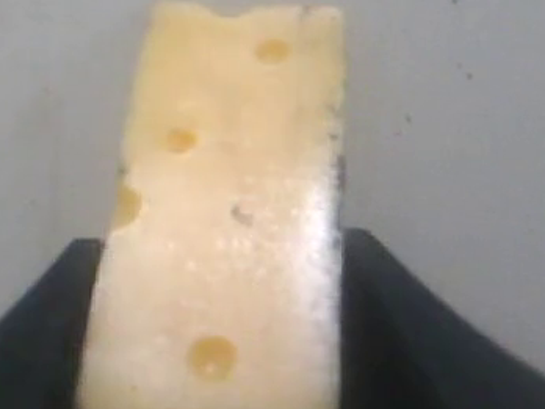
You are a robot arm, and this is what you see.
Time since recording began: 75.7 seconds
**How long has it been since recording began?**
It has been 75.7 seconds since recording began.

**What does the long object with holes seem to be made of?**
Cheese, or a material imitating it

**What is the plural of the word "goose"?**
The plural of "goose" is "geese".

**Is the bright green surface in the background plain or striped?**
It's grey, not green, and not striped

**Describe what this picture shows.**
A pale yellow, cheese-like piece with round holes is seen close up over a grey surface, with dark gripper fingers on either side.

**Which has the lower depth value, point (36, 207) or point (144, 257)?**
Point (144, 257)

